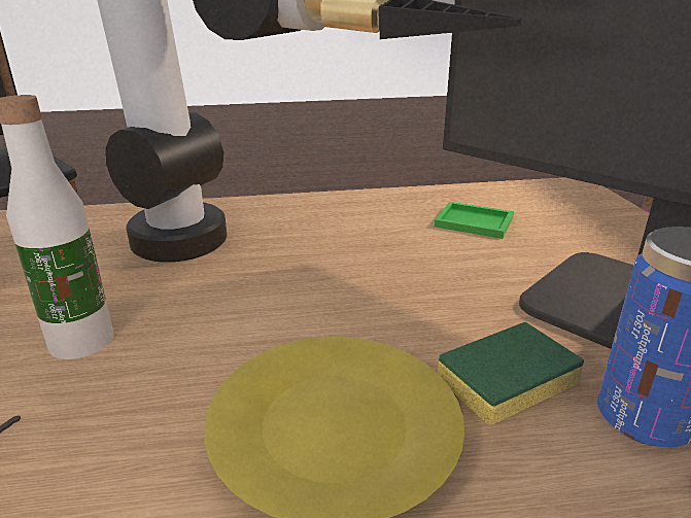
Given the tray seen at (475, 219) and the plate seen at (334, 432), return the one closer to the camera.

The plate.

Let me know the depth of the sponge seen at (509, 372). Answer in inches.

Approx. 17.3 inches.

which is deeper the surface at (450, 24) or the surface at (685, 266)

The surface at (450, 24).

From where this photo was taken, how far away is the surface at (47, 276) in inches?

Approx. 17.9 inches.

